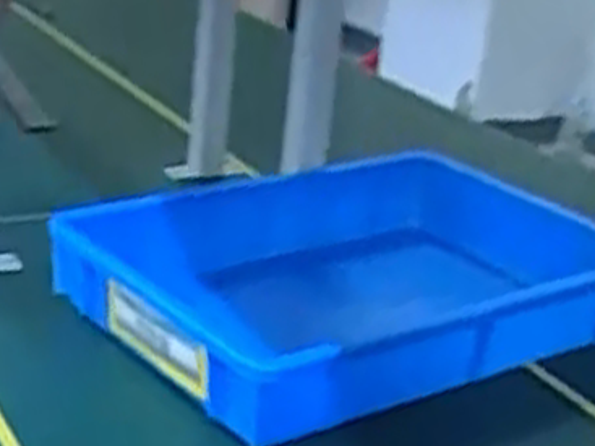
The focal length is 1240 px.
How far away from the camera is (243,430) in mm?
848

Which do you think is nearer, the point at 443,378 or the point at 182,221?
the point at 443,378

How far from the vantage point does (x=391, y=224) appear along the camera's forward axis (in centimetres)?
123.7

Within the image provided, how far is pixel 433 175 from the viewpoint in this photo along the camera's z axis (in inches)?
49.34

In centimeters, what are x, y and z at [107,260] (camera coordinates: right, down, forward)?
(-15.5, 3.0, 100.8)

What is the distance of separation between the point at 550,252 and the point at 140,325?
1.118 feet

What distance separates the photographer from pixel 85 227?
3.329 feet

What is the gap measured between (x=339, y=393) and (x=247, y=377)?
0.288ft

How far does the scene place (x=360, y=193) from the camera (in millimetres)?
1231

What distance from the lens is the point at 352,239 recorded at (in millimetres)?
1214

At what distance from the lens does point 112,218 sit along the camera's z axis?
3.375 ft

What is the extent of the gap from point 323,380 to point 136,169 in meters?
0.675

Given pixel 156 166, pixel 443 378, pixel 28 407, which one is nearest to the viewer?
pixel 443 378

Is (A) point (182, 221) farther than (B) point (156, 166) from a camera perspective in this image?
No

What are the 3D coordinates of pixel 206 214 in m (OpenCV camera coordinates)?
(-0.083, -0.008, 1.132)

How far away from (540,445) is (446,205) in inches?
16.98

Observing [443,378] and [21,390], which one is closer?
[443,378]

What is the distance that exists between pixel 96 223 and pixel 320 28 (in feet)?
1.245

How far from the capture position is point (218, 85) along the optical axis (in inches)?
58.52

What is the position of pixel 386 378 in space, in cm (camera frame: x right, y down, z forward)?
(6.4, 11.2, 90.2)

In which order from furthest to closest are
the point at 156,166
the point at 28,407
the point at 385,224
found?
the point at 156,166
the point at 385,224
the point at 28,407

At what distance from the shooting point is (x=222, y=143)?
1.496 meters

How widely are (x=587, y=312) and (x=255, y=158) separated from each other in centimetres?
52.8
